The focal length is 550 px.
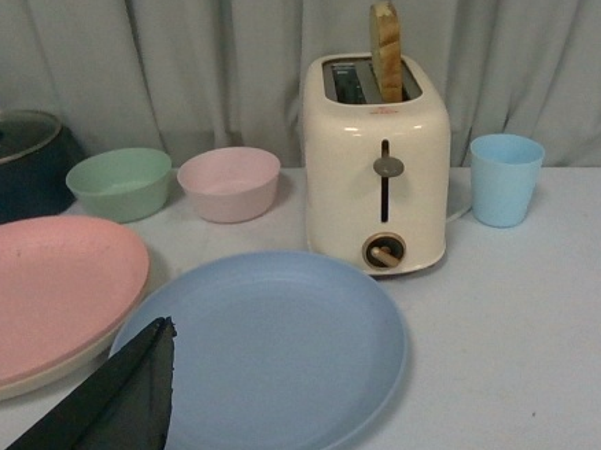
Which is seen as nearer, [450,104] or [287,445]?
[287,445]

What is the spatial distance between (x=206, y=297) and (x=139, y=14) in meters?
0.332

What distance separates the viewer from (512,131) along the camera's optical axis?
0.655m

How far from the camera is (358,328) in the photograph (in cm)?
45.6

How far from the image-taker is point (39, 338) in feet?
1.543

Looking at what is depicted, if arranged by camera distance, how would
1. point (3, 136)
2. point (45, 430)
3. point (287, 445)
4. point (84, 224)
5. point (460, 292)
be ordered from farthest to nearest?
point (3, 136) → point (84, 224) → point (460, 292) → point (287, 445) → point (45, 430)

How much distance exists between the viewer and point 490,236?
1.877ft

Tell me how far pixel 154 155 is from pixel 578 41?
1.694ft

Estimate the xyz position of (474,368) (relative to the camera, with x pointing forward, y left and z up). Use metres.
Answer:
(0.424, -0.136, -0.112)

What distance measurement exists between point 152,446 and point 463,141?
64.1cm

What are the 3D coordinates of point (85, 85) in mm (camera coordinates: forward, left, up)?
(653, 254, 166)

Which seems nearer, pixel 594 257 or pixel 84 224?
pixel 594 257

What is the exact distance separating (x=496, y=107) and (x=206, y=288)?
0.400 metres

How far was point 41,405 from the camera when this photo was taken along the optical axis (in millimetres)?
419

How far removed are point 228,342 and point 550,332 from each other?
0.269 meters

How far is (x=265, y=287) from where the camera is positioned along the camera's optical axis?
19.89 inches

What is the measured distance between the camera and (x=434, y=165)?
45.9cm

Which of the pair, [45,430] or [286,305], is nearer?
[45,430]

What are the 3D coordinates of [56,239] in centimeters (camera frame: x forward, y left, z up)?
(57.6, 25.0, -1.4)

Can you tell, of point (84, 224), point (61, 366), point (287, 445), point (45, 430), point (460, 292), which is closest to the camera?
point (45, 430)

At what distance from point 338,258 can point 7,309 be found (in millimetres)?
298

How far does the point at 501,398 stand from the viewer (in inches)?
15.74

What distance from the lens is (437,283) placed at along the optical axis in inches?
20.18
